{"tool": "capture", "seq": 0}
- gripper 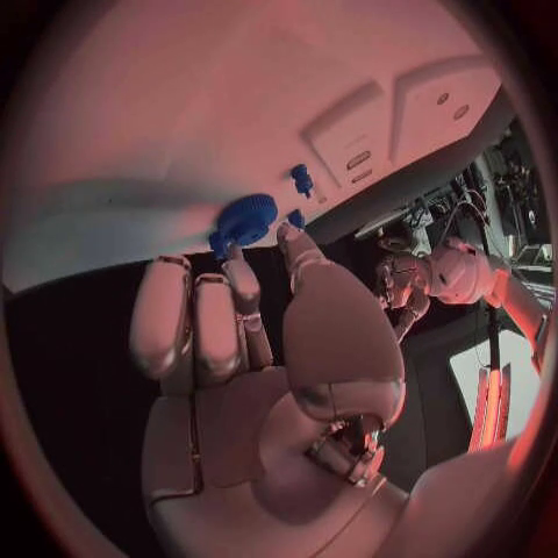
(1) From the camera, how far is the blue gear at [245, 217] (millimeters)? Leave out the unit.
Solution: 126
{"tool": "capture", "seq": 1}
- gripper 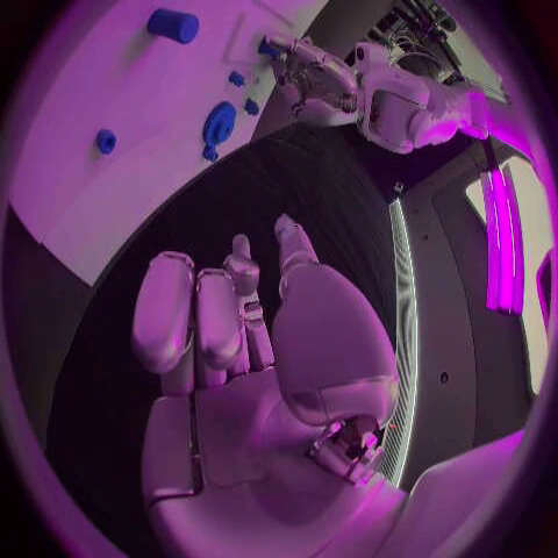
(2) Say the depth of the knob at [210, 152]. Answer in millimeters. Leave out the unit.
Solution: 207
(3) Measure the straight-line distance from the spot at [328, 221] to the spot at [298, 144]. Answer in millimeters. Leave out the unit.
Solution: 604
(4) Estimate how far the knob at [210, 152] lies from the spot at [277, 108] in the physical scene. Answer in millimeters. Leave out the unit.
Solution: 240
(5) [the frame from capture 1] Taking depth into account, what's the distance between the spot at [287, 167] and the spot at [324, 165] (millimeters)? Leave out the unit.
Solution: 519
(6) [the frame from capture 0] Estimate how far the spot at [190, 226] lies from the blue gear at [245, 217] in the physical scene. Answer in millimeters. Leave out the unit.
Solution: 51
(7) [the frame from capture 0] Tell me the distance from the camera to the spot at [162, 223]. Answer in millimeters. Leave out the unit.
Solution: 100
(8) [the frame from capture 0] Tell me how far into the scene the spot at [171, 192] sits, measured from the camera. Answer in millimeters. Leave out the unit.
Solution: 79
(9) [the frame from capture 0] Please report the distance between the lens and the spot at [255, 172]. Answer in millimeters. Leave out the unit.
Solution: 100
